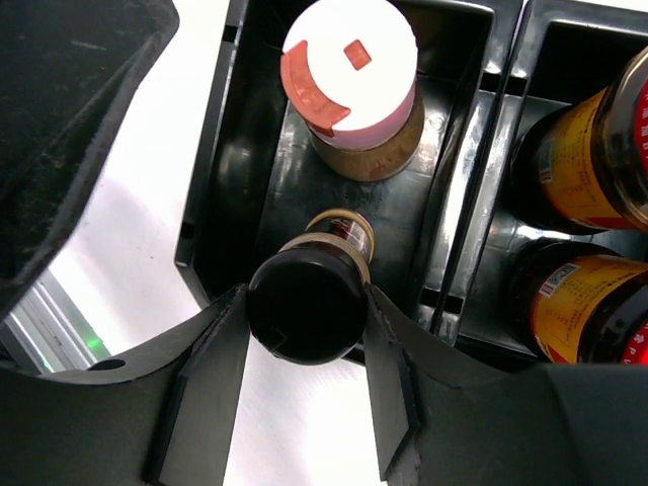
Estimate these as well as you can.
(1) Is the distance from the camera to the small dark shaker at (307, 307) greater than the distance to point (220, 216)?
Solution: nope
(2) Say the depth of the pink-capped bottle at (349, 72). I need it in inches.
Solution: roughly 5.3 in
(3) I want to know how far point (131, 28) is from the camera. I need it in inches.
Solution: roughly 3.0 in
(4) Quick one: depth of point (263, 126)? I need it in inches.
Solution: roughly 8.7 in
(5) Looking at this photo, would you say point (519, 243) is nearer to the camera than point (380, 351)?
Solution: nope
